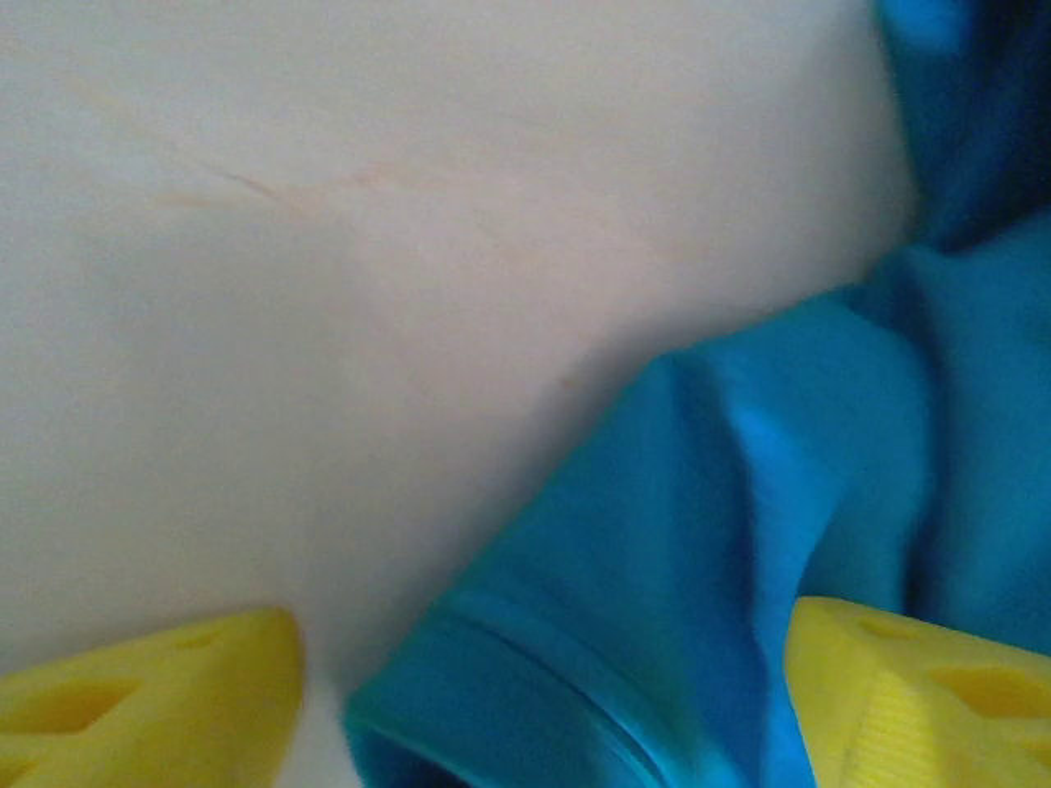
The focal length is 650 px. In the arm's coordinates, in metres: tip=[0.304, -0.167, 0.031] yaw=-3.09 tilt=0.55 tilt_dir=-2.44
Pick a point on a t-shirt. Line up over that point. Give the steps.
T-shirt: pixel (690, 542)
Spot straight below the gripper: (537, 633)
Gap right in the picture ≈ 0.021 m
Gap up in the picture ≈ 0.014 m
Picture right, in the arm's axes = (cos(yaw), sin(yaw)) = (cos(-3.09), sin(-3.09)) = (-0.999, -0.052)
Picture up, in the arm's axes = (-sin(yaw), cos(yaw)) = (0.052, -0.999)
Move = gap right × picture right + gap up × picture up = 0.021 × (-0.999, -0.052) + 0.014 × (0.052, -0.999) = (-0.020, -0.015) m
Target = tip + move = (0.304, -0.167) + (-0.020, -0.015) = (0.284, -0.182) m
Distance to move = √((-0.020)² + (-0.015)²) = 0.025 m
Lined up to begin with (within 0.02 m)? 0.025 ≥ 0.02, so no
